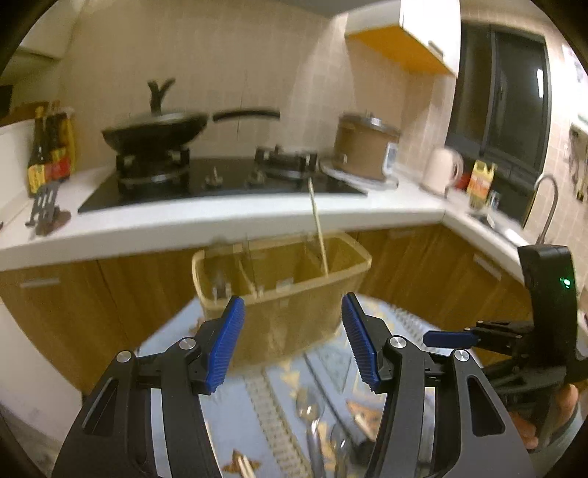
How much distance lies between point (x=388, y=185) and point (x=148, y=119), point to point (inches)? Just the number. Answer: 32.3
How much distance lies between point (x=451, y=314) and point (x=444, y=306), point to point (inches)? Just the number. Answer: 1.8
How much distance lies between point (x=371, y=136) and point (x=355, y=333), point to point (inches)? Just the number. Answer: 31.5
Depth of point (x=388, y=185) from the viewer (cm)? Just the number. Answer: 80.7
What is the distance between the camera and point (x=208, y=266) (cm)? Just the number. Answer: 22.0
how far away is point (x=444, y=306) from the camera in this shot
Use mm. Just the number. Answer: 761
